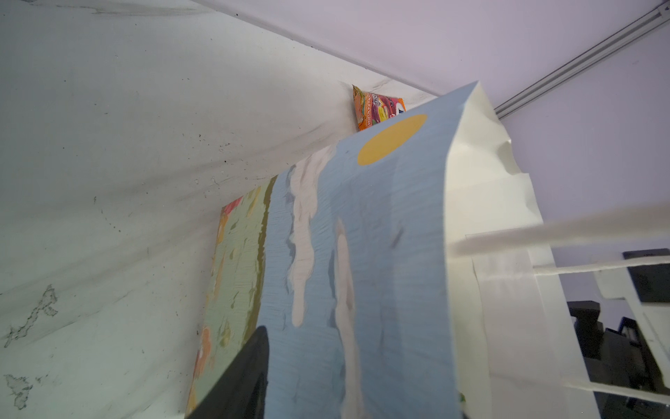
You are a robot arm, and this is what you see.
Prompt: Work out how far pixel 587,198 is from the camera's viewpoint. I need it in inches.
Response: 23.8in from the camera.

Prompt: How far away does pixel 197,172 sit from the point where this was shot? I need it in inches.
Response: That's 11.9in.

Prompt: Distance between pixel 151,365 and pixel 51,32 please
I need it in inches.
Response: My estimate is 14.5in.

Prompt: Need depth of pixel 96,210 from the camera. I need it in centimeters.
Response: Roughly 24.7cm.

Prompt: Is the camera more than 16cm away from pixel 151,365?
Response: yes

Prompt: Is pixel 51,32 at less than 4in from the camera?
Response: no

